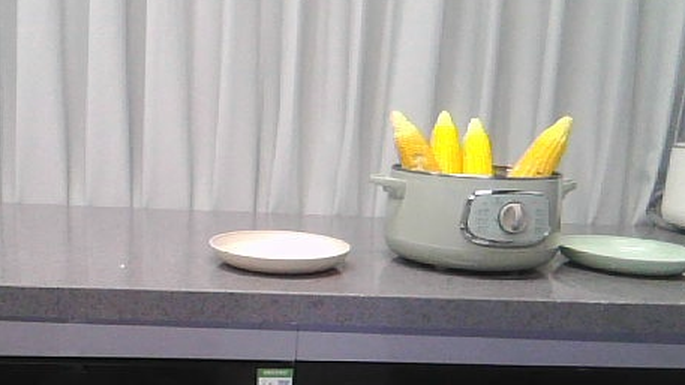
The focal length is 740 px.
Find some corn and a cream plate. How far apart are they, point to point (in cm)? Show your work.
Corn: pixel (415, 155), depth ≈ 102.9 cm
Cream plate: pixel (240, 252), depth ≈ 103.3 cm
Offset across the image ≈ 27.8 cm
Depth offset = 103.3 − 102.9 = 0.4 cm
Distance = √(offset across the image² + depth offset²) = √(27.8² + 0.4²) = 27.8 cm
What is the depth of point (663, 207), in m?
1.44
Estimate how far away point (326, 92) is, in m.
1.44
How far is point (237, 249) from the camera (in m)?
1.04
